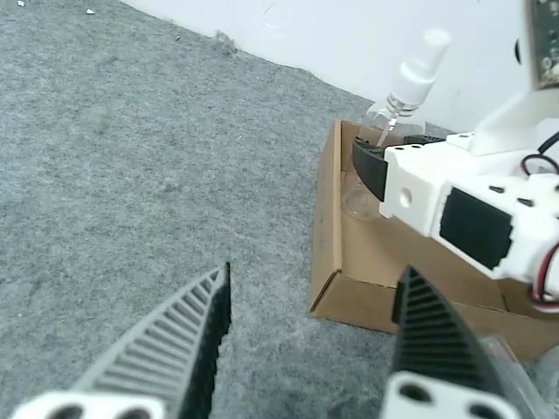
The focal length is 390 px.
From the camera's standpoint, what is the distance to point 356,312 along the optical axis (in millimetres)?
226

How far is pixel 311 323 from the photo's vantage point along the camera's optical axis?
0.23 metres

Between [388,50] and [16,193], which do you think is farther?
[388,50]

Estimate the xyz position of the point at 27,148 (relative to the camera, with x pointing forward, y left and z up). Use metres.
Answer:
(0.280, 0.178, 0.046)

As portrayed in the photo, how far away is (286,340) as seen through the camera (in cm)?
21.6

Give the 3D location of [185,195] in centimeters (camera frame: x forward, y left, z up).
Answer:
(27.9, 6.6, 1.2)

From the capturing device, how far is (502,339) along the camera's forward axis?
0.23m

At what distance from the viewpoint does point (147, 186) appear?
0.908 ft

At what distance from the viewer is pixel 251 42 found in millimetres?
475

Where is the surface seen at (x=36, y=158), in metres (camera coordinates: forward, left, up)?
(0.274, 0.168, 0.038)

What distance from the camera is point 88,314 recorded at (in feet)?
0.68

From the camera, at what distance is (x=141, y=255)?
234 millimetres

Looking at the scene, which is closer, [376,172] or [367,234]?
[376,172]

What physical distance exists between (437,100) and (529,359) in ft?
1.00

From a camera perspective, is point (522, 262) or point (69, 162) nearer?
point (522, 262)

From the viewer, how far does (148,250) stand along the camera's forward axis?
23.7 centimetres

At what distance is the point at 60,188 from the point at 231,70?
0.23m

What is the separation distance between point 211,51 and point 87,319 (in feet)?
1.09

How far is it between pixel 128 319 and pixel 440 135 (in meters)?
0.39

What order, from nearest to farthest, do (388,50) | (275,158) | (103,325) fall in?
(103,325), (275,158), (388,50)

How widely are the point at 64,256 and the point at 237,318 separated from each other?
10.4cm

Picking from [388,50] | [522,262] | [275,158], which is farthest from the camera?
[388,50]

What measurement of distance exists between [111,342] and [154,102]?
224 mm
